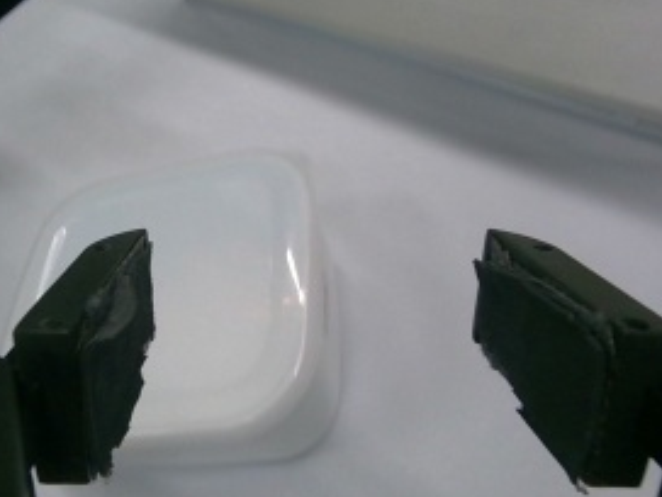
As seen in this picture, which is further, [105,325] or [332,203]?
[332,203]

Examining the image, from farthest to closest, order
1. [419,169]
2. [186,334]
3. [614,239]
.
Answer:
[419,169] > [614,239] > [186,334]

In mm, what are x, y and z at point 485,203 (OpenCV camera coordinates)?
(70, -21, 252)

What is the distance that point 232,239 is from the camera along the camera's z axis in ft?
0.628

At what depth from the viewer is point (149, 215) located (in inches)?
8.20

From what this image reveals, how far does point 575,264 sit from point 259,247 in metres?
0.116

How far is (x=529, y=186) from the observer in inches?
9.89

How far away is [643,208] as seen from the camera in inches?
9.19

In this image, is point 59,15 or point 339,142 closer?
point 339,142

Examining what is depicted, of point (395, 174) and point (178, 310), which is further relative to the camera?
point (395, 174)

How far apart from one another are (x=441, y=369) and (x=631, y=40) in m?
0.180

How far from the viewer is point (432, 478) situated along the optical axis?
198mm

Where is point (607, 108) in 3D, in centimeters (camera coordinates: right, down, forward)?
(12.3, -6.3, 25.1)

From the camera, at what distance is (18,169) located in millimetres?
350

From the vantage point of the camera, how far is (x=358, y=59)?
1.062ft

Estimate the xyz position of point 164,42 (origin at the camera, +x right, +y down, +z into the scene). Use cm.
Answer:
(-12.7, -15.7, 38.8)

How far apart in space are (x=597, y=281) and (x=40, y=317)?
81 mm

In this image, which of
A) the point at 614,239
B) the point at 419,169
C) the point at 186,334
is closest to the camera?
the point at 186,334

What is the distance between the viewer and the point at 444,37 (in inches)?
11.55

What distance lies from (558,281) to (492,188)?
178 millimetres

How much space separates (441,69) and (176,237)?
0.597 feet

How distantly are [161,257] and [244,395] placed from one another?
2.62 inches

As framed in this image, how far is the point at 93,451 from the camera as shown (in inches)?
2.70
